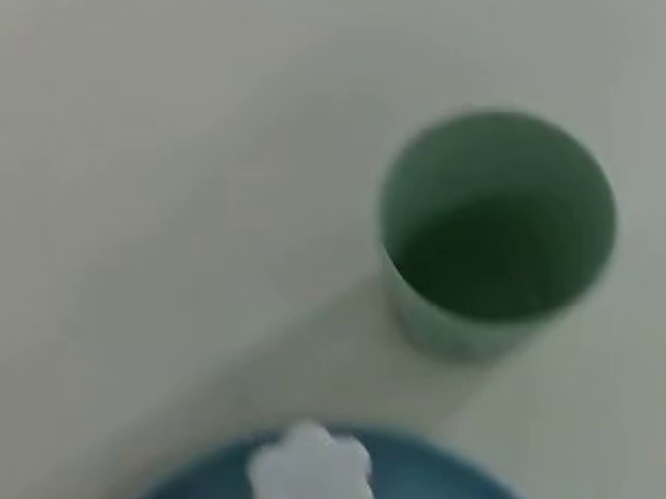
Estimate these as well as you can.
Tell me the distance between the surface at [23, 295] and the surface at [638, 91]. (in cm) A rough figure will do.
roughly 26 cm
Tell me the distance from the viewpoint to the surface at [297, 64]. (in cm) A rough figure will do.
roughly 57 cm
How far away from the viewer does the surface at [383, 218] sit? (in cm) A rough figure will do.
roughly 44 cm
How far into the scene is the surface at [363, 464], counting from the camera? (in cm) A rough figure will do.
roughly 35 cm
